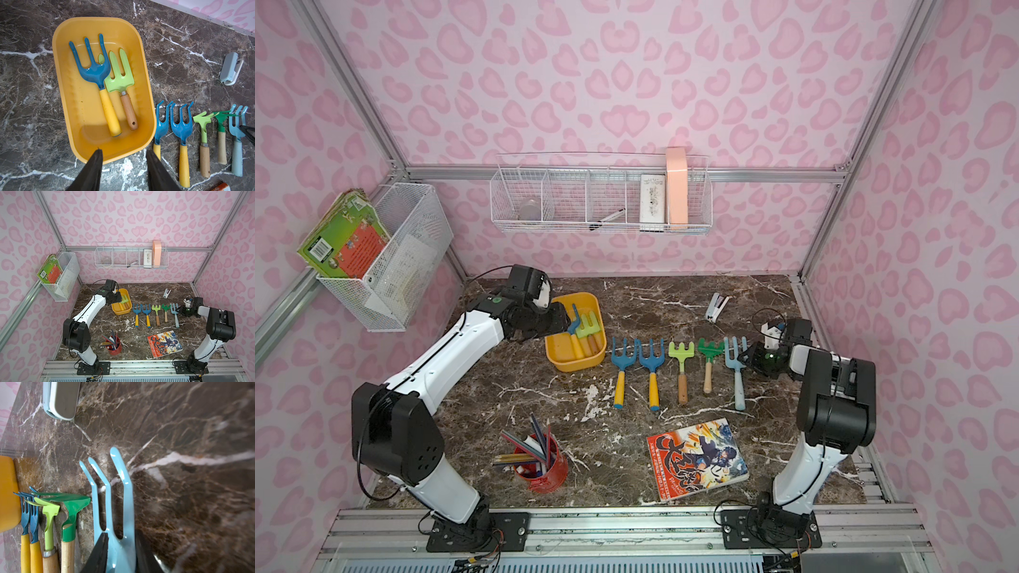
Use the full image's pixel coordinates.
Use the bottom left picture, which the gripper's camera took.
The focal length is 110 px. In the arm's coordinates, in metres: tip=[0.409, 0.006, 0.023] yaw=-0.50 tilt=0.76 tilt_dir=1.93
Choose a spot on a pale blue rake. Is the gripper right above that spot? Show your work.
Pale blue rake: pixel (122, 552)
Where the gripper would land: (123, 539)
Gap right in the picture ≈ 0.000 m
Gap up in the picture ≈ -0.008 m
Picture right, in the arm's axes = (cos(yaw), sin(yaw)) = (cos(-0.50), sin(-0.50)) = (0.878, -0.479)
Picture up, in the arm's axes = (-sin(yaw), cos(yaw)) = (0.479, 0.878)
Move = gap right × picture right + gap up × picture up = 0.000 × (0.878, -0.479) + (-0.008) × (0.479, 0.878) = (-0.004, -0.007) m
Target = tip + move = (0.409, 0.006) + (-0.004, -0.007) = (0.405, -0.001) m
Distance to move = √((-0.004)² + (-0.007)²) = 0.008 m
Lined up (within 0.02 m)? 0.008 < 0.02, so yes
